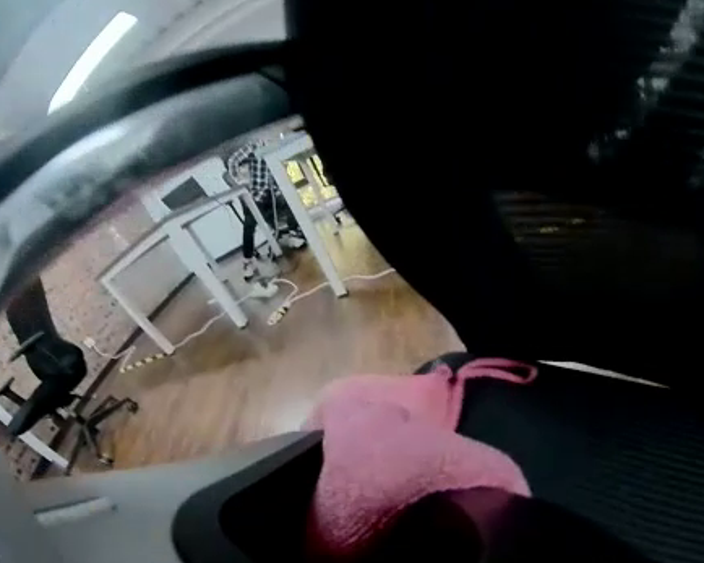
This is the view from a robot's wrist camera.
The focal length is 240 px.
1. If I drew a straight line from the spot at pixel (x=124, y=328) to the spot at pixel (x=163, y=323), how long would it be in m?
Looks like 0.59 m.
2. the camera and the spot at pixel (x=289, y=294) less than 3.3 m apart?
Yes
3. Order the spot at pixel (x=276, y=434) and the spot at pixel (x=198, y=297) by distance to the camera: which is closest?
the spot at pixel (x=276, y=434)
